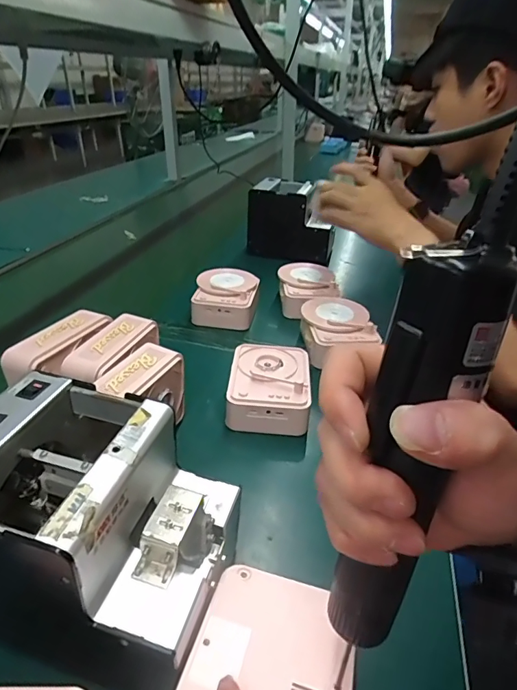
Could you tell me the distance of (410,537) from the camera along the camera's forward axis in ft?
0.58

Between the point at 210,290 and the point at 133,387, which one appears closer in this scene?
the point at 133,387

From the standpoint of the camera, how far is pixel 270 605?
30.1 cm

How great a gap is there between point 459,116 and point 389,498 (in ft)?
2.34

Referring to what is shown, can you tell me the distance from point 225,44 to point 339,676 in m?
1.06

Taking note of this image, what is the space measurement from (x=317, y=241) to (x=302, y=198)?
0.328ft

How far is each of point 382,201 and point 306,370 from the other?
0.26 metres

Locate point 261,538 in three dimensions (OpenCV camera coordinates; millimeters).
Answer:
(3, 175, 400)

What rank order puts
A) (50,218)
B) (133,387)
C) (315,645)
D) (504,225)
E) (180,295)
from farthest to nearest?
(180,295) → (50,218) → (133,387) → (315,645) → (504,225)

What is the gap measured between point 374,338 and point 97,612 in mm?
481

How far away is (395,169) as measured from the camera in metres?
2.35

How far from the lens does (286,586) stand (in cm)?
31.5

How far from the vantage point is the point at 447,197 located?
2465 mm

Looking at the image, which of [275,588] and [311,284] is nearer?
[275,588]

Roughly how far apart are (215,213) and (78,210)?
1.586 ft

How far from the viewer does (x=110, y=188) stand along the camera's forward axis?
4.955ft

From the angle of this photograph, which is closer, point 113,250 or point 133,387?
point 133,387

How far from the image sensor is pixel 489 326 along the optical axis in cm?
14.8

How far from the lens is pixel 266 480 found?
1.534 ft

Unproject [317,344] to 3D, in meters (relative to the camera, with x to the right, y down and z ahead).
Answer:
(0.083, 0.000, 0.617)

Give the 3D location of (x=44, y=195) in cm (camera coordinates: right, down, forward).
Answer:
(-65.4, -45.5, 135.1)

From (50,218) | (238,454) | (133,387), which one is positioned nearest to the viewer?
(133,387)

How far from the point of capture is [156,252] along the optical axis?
63.90 inches
